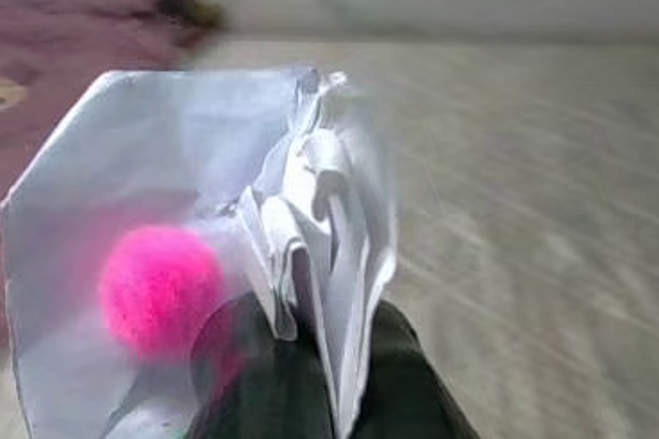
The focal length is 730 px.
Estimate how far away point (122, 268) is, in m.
0.110
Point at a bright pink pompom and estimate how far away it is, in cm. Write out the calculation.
Position in the image: (159, 288)
Opposite edges: (120, 341), (196, 232)
Apparent size = sqrt((196 - 120)^2 + (341 - 232)^2) = 133 px
True size ≈ 2.0 cm
Depth = focal length * true size / apparent size = 730 * 2.0 / 133 = 11.0 cm
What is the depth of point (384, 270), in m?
0.076
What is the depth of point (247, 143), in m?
0.115
